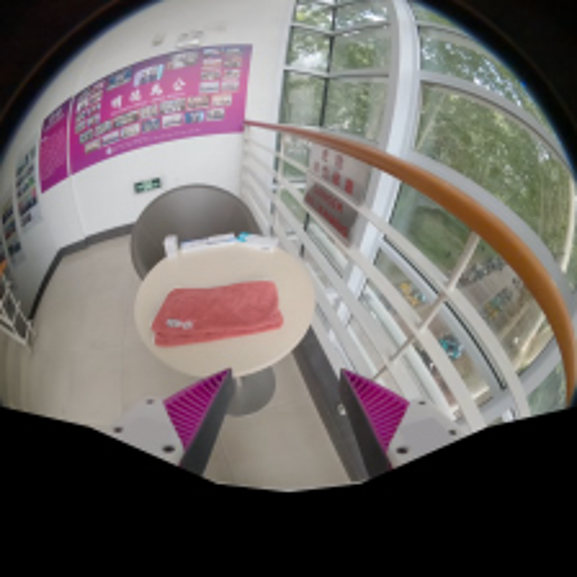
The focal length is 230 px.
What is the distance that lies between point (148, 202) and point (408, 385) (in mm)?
2869

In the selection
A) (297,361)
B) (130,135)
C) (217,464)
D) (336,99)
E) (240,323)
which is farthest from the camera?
(336,99)

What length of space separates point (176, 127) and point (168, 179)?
62.4 centimetres

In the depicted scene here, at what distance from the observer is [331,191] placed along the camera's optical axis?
78.9cm

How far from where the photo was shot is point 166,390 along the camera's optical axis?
109.7cm

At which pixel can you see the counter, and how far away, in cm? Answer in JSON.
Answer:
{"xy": [160, 269], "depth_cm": 73.4}

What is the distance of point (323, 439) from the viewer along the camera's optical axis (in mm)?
1033

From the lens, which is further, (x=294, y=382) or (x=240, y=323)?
(x=294, y=382)

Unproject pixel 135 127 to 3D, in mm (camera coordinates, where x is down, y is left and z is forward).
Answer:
(-1687, 1618, 1431)

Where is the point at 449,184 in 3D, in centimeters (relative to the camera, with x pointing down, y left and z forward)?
(-22.4, -34.7, 35.2)

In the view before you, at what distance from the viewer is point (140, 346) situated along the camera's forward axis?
4.164ft

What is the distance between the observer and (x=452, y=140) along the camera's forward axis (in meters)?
0.896

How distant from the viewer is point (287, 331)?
607mm

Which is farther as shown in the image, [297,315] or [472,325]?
[297,315]

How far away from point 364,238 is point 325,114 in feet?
5.873

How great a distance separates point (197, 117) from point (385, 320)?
9.871 ft

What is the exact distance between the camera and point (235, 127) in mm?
1932

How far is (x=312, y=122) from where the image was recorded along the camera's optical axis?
7.216 feet
